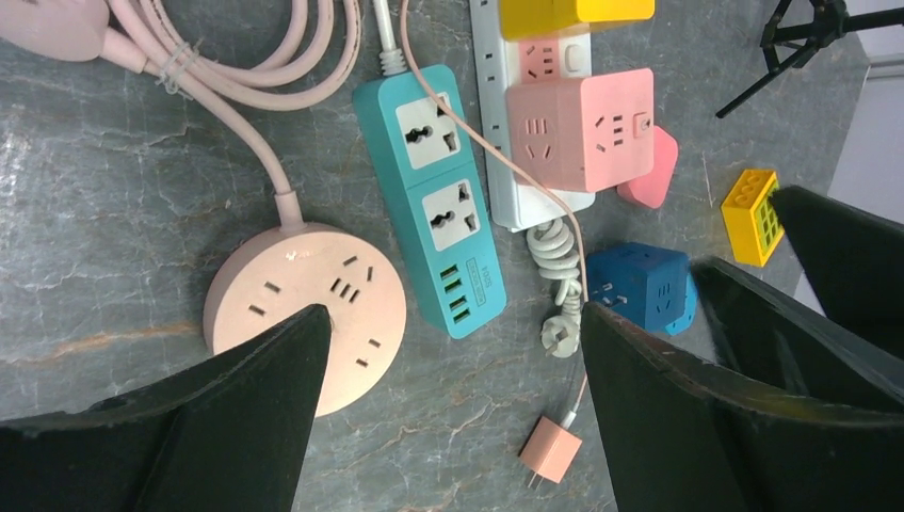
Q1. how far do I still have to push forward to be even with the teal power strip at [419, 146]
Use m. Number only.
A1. 0.121

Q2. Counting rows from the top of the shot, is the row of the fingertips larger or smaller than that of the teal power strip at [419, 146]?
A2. larger

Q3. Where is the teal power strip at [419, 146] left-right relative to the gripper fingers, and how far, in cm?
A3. 1.8 to the left

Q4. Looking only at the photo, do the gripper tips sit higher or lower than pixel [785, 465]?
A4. higher

